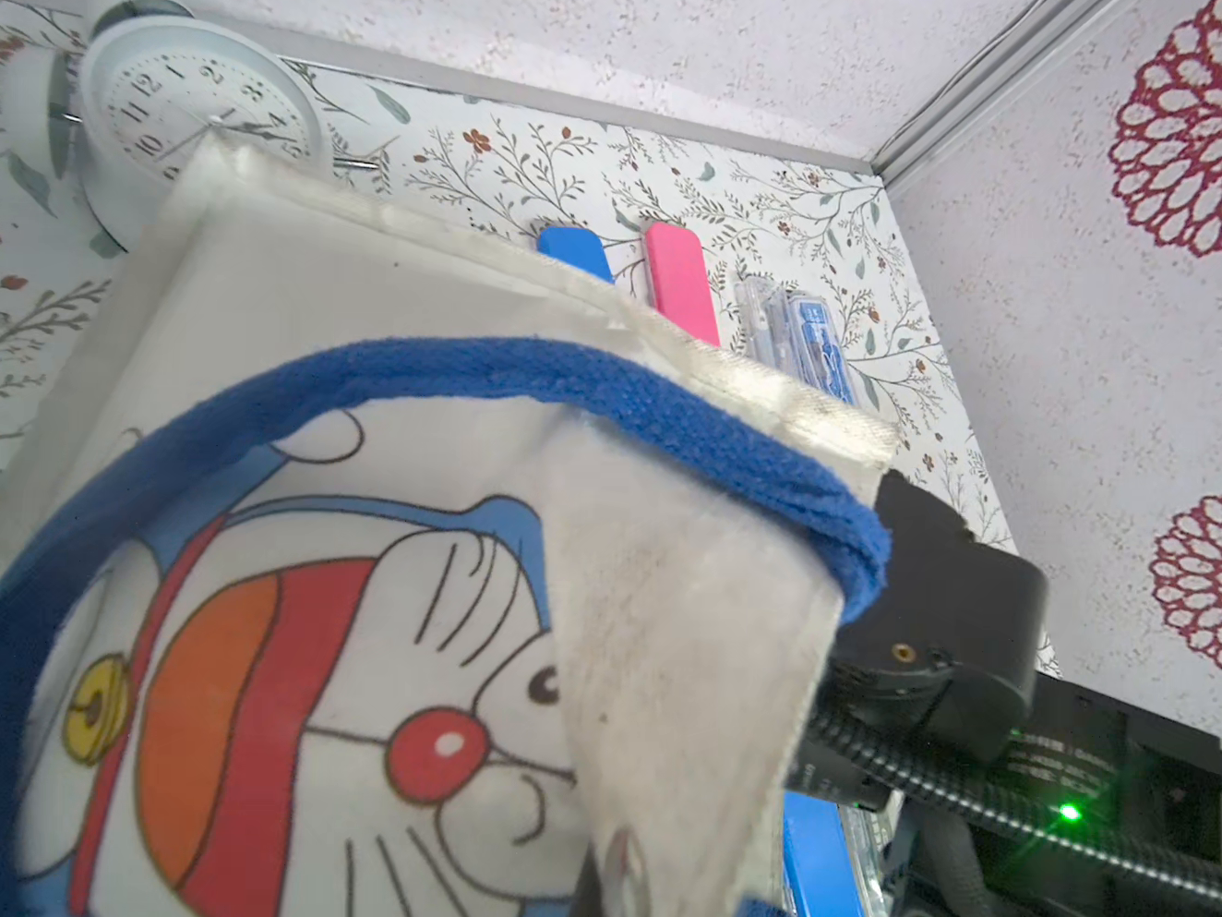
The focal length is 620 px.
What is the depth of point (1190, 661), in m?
0.608
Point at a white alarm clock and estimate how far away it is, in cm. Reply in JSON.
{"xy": [168, 79], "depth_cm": 28.9}
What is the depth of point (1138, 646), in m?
0.641
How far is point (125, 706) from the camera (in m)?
0.124
